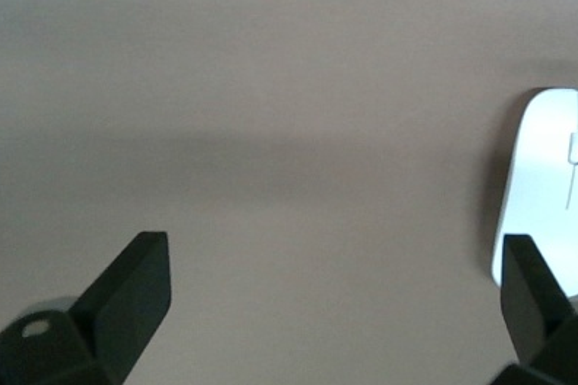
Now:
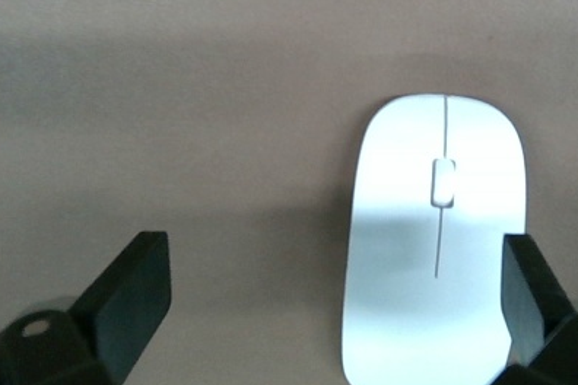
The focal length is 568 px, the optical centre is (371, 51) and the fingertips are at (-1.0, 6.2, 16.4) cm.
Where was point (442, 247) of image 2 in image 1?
[573, 190]
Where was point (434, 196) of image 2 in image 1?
[570, 156]
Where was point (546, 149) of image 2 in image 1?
out of view
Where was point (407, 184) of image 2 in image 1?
[553, 147]
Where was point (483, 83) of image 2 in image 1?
out of view
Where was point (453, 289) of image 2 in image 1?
[576, 218]
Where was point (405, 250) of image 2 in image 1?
[548, 191]
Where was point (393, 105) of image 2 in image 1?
[543, 94]
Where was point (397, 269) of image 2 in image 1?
[541, 202]
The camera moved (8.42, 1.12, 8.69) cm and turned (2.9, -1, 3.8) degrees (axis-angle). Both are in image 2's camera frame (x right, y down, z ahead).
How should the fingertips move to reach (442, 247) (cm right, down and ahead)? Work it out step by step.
In image 1: (573, 190)
Lens distortion: small
Corrected for the turn = (573, 190) rotated by (-2.9, 1, -3.8) degrees = (597, 207)
Disparity in x = 597 − 442 = 155 px
Pixels from centre = 597 − 371 = 226 px
Depth = (focal length × move right − pixels from centre × move ahead) ÷ disparity = (568 × 8.42 − 226 × 8.69) ÷ 155 = (4782.56 − 1963.94) ÷ 155 = 2818.62 ÷ 155 = 18.2 cm
Right of the camera = (x − centre x) × depth ÷ focal length = (442 − 371) × 18.2 ÷ 568 = 2.3 cm
Down from the camera = (y − centre y) × depth ÷ focal length = (247 − 51) × 18.2 ÷ 568 = 6.3 cm
From the fingertips = (right, down, depth) − fingertips = (2.3, 6.3, 18.2) − (-1.0, 6.2, 16.4) = (3.3, 0.1, 1.8) cm
Would the fingertips close on that exact spot? no
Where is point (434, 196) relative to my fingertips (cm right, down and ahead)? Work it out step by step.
In image 1: (570, 156)
Lens distortion: small
Corrected for the turn = (570, 156) rotated by (-2.9, 1, -3.8) degrees = (591, 173)
Disparity in x = 591 − 434 = 157 px
Pixels from centre = 591 − 371 = 220 px
Depth = (focal length × move right − pixels from centre × move ahead) ÷ disparity = (568 × 8.42 − 220 × 8.69) ÷ 157 = (4782.56 − 1911.8) ÷ 157 = 2870.76 ÷ 157 = 18.3 cm
Right of the camera = (x − centre x) × depth ÷ focal length = (434 − 371) × 18.3 ÷ 568 = 2.0 cm
Down from the camera = (y − centre y) × depth ÷ focal length = (196 − 51) × 18.3 ÷ 568 = 4.7 cm
From the fingertips = (right, down, depth) − fingertips = (2.0, 4.7, 18.3) − (-1.0, 6.2, 16.4) = (3.0, -1.5, 1.9) cm
Would the fingertips close on that exact spot? no
